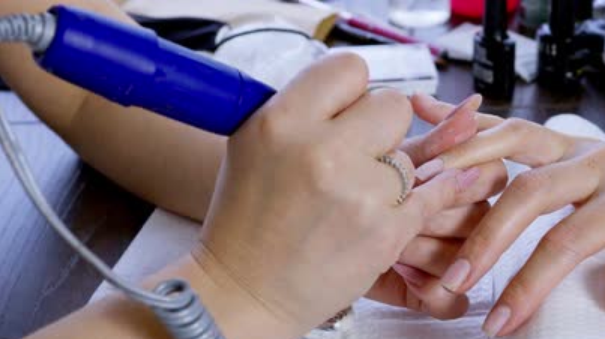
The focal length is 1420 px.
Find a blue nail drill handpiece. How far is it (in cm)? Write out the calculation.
Location: (150, 72)
Edge pixels: (54, 39), (255, 108)
Size in the image = sqrt((255 - 54)^2 + (108 - 39)^2) = 213 px
Real size: about 10.0 cm
Distance = focal length * real size / size in the image = 1420 * 10.0 / 213 = 66.7 cm
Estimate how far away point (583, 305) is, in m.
0.81
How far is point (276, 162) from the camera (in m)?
0.72
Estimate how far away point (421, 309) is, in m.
0.86
